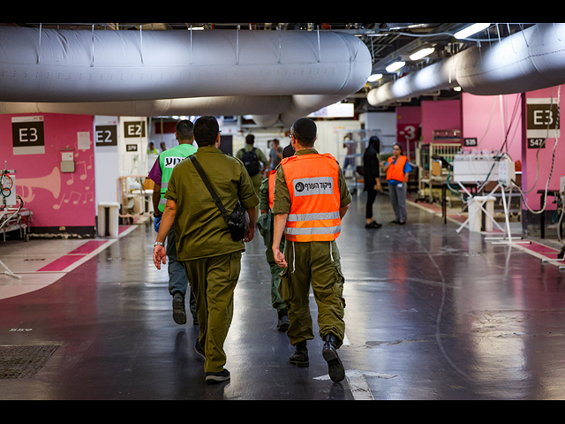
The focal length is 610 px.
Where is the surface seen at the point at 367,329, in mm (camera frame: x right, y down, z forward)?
(698, 959, 5035)

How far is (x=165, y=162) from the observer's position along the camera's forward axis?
499 cm

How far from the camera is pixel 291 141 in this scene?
4180 millimetres

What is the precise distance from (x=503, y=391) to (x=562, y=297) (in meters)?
2.80

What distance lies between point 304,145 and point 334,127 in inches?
1006

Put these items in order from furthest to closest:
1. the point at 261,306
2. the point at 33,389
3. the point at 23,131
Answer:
1. the point at 23,131
2. the point at 261,306
3. the point at 33,389

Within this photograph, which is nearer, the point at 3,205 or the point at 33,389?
the point at 33,389

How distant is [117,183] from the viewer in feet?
41.0

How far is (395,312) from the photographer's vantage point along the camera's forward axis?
18.3 feet

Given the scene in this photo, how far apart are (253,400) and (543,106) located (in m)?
8.79

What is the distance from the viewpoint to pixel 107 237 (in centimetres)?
1125

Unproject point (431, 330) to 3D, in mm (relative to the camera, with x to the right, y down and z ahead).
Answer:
(1198, 956, 4949)

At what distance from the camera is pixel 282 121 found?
1452 centimetres

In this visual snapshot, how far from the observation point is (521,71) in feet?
23.9

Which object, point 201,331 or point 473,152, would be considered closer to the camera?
point 201,331

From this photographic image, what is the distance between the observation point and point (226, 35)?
7477 mm

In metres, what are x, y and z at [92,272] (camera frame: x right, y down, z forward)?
(-2.40, 0.76, 7.76)

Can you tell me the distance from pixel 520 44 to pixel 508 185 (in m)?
3.11

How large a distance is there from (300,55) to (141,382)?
16.1 feet

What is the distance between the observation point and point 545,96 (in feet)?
34.2

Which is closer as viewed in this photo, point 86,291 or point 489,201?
point 86,291

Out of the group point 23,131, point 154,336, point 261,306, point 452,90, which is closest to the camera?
point 154,336

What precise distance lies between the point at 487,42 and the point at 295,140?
252 inches
